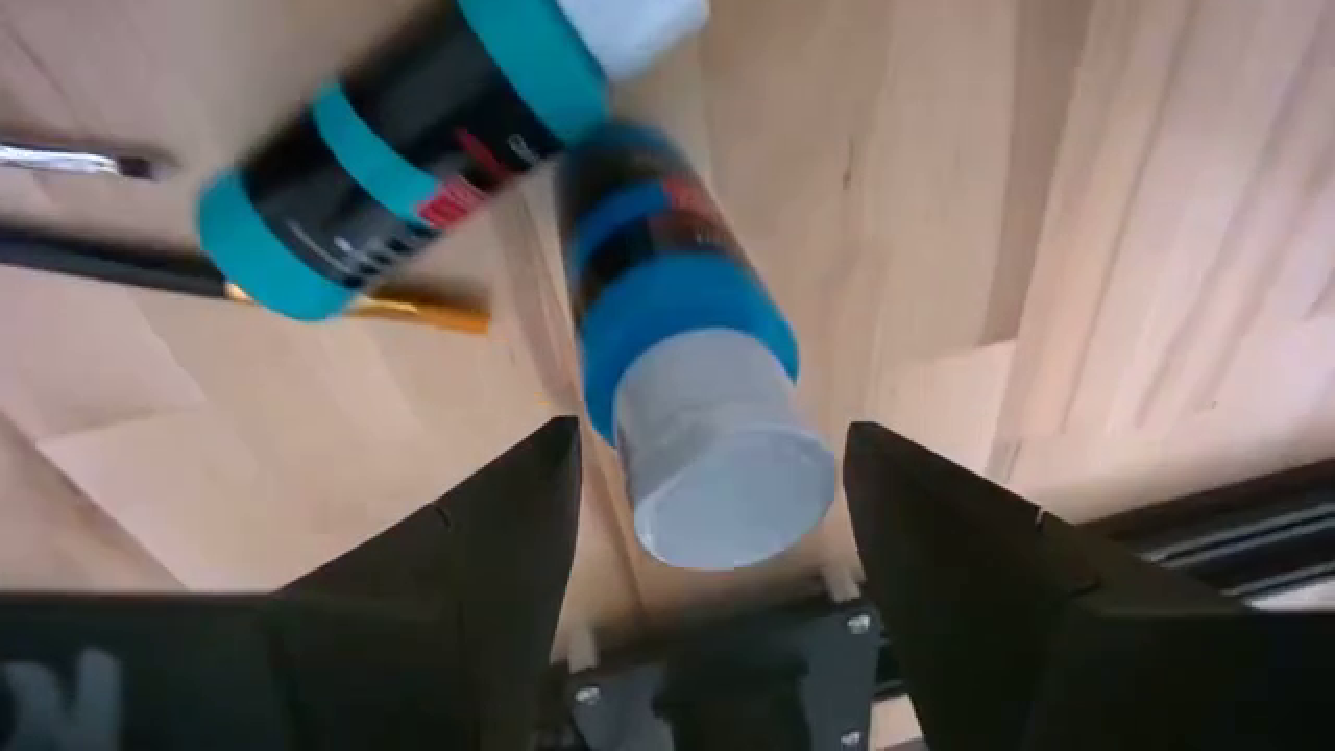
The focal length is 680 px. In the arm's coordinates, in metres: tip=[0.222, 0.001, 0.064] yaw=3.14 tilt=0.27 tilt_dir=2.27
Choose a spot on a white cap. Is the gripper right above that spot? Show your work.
White cap: at (731, 468)
Going straight down, the gripper lands at: (648, 284)
Gap right in the image ≈ -0.005 m (measured parallel to the ground, though from here the point appears right of the landing spot)
Gap up in the image ≈ 0.023 m (measured parallel to the ground, though from here the point appears below the landing spot)
Image right, in the arm's axes = (cos(yaw), sin(yaw)) = (cos(3.14), sin(3.14)) = (-1.000, 0.002)
Image up, in the arm's axes = (-sin(yaw), cos(yaw)) = (-0.002, -1.000)
Move = gap right · image right + gap up · image up = -0.005 · (-1.000, 0.002) + 0.023 · (-0.002, -1.000) = (0.005, -0.023) m
Target = tip + move = (0.222, 0.001) + (0.005, -0.023) = (0.227, -0.022) m
Distance to move = √(0.005² + (-0.023)²) = 0.024 m
Lined up (within 0.02 m)? 0.024 ≥ 0.02, so no
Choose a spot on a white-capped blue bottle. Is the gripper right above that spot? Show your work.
White-capped blue bottle: at (480, 92)
Going straight down, the gripper lands at: (648, 284)
Gap right in the image ≈ -0.033 m
Gap up in the image ≈ 0.054 m
Image right, in the arm's axes = (cos(yaw), sin(yaw)) = (cos(3.14), sin(3.14)) = (-1.000, 0.002)
Image up, in the arm's axes = (-sin(yaw), cos(yaw)) = (-0.002, -1.000)
Move = gap right · image right + gap up · image up = -0.033 · (-1.000, 0.002) + 0.054 · (-0.002, -1.000) = (0.033, -0.054) m
Target = tip + move = (0.222, 0.001) + (0.033, -0.054) = (0.255, -0.053) m
Distance to move = √(0.033² + (-0.054)²) = 0.063 m
Lined up (within 0.02 m)? 0.063 ≥ 0.02, so no
